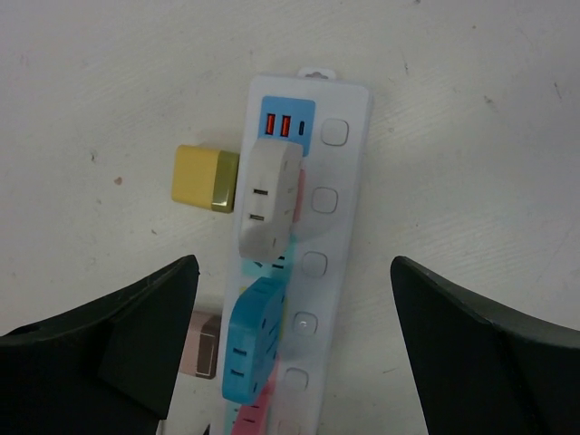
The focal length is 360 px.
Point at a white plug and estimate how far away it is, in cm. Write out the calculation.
Pixel: (270, 194)
Edge pixels: (262, 261), (277, 139)
Span in the image = sqrt((277 - 262)**2 + (261 - 139)**2) = 123 px
True span ~ 6.3 cm
Distance = focal length * true span / span in the image = 360 * 6.3 / 123 = 18.4 cm
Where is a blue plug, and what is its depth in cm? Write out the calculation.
Pixel: (256, 314)
Edge pixels: (242, 403), (262, 278)
Span in the image = sqrt((262 - 242)**2 + (403 - 278)**2) = 127 px
True span ~ 6.8 cm
Distance = focal length * true span / span in the image = 360 * 6.8 / 127 = 19.3 cm
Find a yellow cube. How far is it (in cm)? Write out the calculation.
Pixel: (204, 171)
Edge pixels: (173, 174), (236, 182)
Span in the image = sqrt((236 - 173)**2 + (182 - 174)**2) = 64 px
True span ~ 4.4 cm
Distance = focal length * true span / span in the image = 360 * 4.4 / 64 = 24.8 cm
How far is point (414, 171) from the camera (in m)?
0.25
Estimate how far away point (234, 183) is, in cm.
23.5
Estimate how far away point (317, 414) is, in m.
0.25
